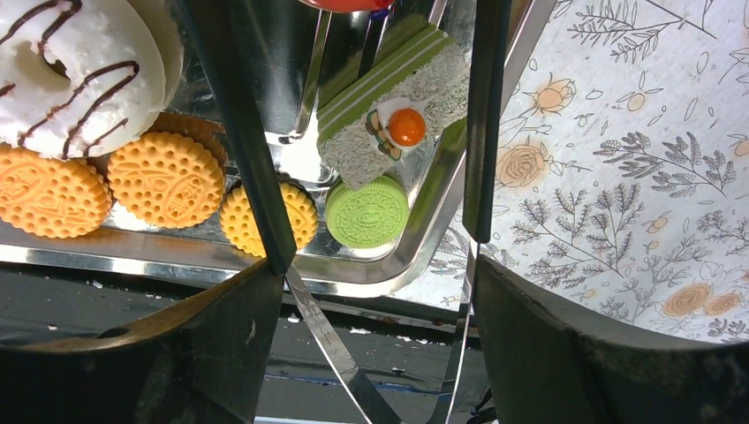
> aim check on the green biscuit at pixel (367, 211), tolerance 50 millimeters
Yes
> Teleop check — nudging the hand 100 millimeters forward, would it still be short of the green biscuit at pixel (367, 211)?
No
> Sideways adjustment for the steel tray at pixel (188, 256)? Answer in a sentence.
The lateral move that lines the hand up with the steel tray is 101 millimeters to the left.
> How much left-right adjustment before the fingers are lined up with the white donut at pixel (73, 117)? Answer in a sentence.
Taken left-right from the claw, the white donut at pixel (73, 117) is located 104 millimeters to the left.
> How much reach is still needed along the approach axis to get level with the steel tray? Answer in a sentence.
Looking down the gripper's axis, the fingertips are behind the steel tray by 32 millimeters.
> How far forward must the end effector still travel before its fingertips come level with the white donut at pixel (73, 117)? Answer in a sentence.
Along the gripper's pointing direction, the white donut at pixel (73, 117) lies ahead of the fingertips by 27 millimeters.
